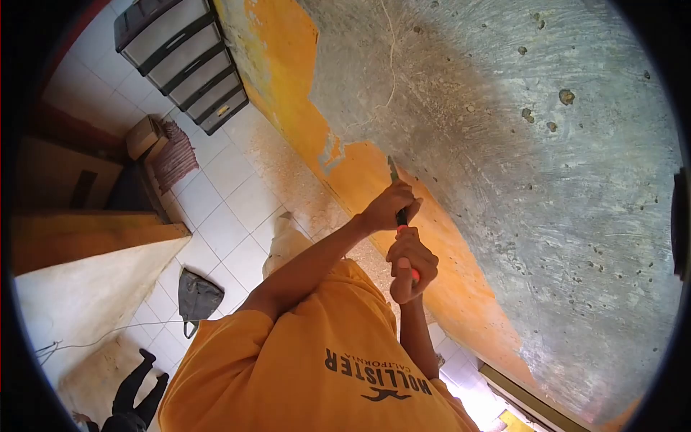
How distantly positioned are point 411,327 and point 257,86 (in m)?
1.283

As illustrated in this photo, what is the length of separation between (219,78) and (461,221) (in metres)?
1.315

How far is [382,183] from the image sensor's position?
26.84 inches

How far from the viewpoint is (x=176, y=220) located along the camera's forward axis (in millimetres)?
1250

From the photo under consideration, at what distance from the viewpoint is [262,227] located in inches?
55.23

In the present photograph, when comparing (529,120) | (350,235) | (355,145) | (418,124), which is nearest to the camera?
(529,120)

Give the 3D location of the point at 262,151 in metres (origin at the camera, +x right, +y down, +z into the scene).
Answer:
(-0.610, -0.505, 1.385)

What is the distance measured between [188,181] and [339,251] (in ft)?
4.779

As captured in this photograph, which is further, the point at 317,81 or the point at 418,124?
the point at 317,81

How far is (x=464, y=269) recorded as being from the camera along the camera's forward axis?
2.037 feet

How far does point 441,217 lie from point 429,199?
5.7cm

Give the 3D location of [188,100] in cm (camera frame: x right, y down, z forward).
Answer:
(-90.5, -69.1, 84.5)

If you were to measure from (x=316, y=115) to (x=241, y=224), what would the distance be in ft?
3.258

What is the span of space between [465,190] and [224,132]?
5.253ft

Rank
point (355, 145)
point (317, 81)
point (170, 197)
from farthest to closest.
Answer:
point (170, 197)
point (355, 145)
point (317, 81)

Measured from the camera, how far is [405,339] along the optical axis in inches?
14.63

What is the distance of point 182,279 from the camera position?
1258 mm

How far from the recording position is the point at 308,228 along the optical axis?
1.463 m

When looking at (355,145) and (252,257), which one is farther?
(252,257)

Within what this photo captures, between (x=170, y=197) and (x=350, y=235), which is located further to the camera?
(x=170, y=197)

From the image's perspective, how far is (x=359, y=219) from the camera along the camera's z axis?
463 millimetres

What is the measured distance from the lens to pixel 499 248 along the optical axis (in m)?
0.391

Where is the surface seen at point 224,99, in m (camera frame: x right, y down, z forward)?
(-0.797, -0.787, 1.066)
